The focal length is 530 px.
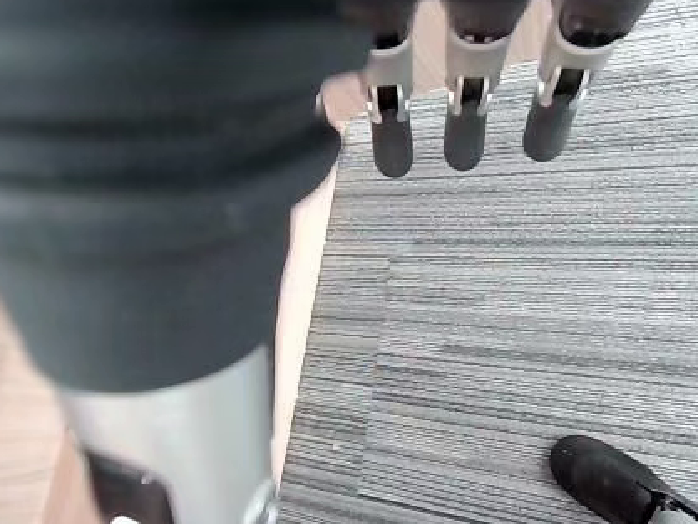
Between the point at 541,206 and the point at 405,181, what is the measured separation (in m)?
0.18

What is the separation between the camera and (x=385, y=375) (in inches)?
25.17

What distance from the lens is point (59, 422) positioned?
731 mm

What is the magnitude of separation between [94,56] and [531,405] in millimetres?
584

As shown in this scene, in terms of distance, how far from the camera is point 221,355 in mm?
67

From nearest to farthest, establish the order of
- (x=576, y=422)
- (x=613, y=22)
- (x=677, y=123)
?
(x=613, y=22) → (x=576, y=422) → (x=677, y=123)

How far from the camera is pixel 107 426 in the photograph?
0.217ft

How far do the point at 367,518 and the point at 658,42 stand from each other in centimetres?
65.6

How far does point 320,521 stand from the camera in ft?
2.01

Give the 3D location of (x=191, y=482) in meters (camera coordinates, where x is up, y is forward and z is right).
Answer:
(-0.031, 0.072, -0.022)

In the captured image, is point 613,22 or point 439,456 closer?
point 613,22

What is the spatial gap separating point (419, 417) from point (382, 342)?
105 mm

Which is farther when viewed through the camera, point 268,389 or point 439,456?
point 439,456

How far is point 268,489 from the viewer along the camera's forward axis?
84mm

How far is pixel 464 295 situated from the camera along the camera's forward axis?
0.63 m

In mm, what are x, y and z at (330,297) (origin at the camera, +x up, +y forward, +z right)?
(-48, 711, -25)

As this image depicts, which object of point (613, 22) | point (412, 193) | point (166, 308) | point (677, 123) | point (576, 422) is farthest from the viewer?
point (412, 193)

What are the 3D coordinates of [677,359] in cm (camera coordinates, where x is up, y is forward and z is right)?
(-9.8, 52.0, 33.2)

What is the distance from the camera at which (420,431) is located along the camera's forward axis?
1.966 feet

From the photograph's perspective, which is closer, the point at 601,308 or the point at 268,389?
the point at 268,389

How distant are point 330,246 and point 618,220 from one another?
0.36m

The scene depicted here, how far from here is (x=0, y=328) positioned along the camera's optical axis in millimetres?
643

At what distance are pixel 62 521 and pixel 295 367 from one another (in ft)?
1.29
